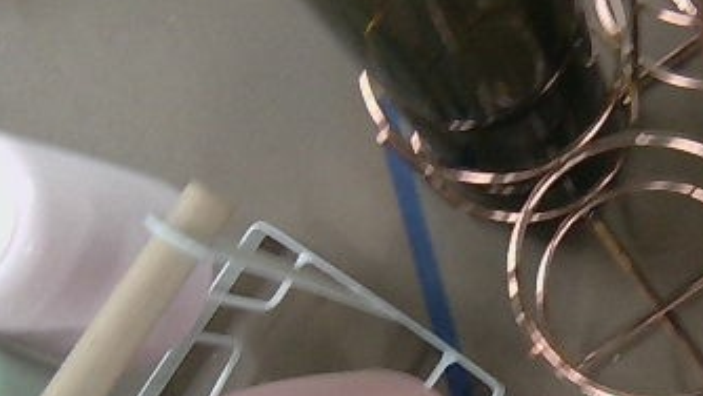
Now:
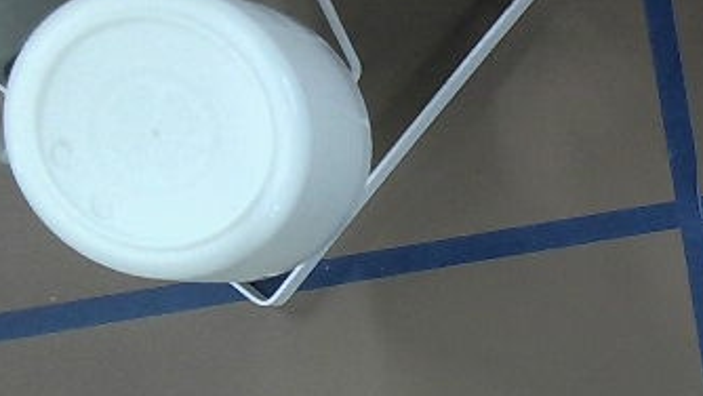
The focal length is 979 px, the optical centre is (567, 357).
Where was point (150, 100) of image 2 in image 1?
out of view
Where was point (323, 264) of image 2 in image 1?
out of view
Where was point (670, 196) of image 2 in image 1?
out of view
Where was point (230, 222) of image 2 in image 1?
out of view
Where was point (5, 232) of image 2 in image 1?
out of view
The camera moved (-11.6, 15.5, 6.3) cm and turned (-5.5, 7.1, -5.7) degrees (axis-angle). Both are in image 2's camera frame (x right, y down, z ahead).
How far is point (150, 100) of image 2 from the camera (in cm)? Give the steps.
Match in image 1: out of view, so can't triangulate
Estimated depth ≈ 18.8 cm
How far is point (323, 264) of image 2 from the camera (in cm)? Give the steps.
Match in image 1: out of view, so can't triangulate
Estimated depth ≈ 34.8 cm
